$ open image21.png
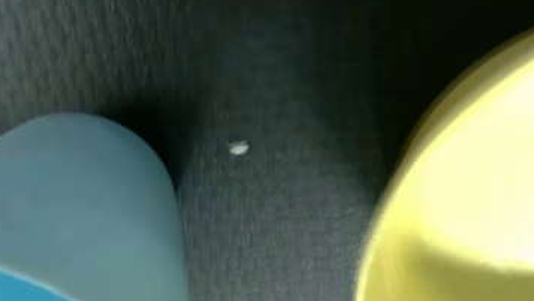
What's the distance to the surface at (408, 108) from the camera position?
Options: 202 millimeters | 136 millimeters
136 millimeters
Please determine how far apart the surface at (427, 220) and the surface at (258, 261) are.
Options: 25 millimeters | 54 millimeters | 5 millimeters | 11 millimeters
54 millimeters
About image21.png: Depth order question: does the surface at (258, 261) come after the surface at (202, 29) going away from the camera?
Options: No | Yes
Yes
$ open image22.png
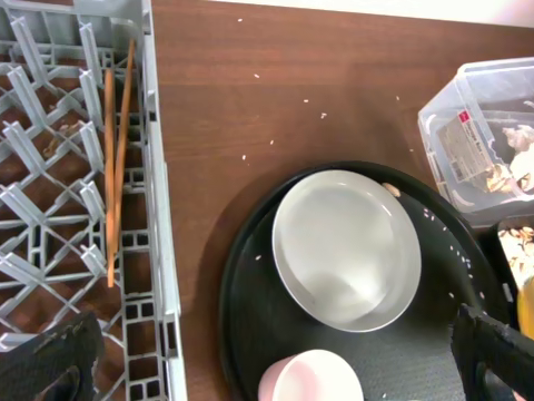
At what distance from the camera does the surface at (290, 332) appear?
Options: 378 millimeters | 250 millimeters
378 millimeters
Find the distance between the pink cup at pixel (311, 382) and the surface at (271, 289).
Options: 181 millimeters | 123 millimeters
123 millimeters
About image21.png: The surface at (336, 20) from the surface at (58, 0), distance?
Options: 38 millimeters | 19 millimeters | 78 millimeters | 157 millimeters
78 millimeters
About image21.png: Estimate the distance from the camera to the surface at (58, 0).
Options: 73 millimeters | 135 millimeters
135 millimeters
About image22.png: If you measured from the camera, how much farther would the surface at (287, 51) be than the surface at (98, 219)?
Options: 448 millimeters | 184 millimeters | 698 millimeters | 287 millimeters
184 millimeters
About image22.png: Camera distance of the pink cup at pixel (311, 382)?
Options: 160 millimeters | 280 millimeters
280 millimeters
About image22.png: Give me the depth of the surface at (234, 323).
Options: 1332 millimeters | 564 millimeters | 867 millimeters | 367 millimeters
367 millimeters
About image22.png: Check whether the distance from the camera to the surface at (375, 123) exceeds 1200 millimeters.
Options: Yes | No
No
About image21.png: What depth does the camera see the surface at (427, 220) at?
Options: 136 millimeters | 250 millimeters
136 millimeters
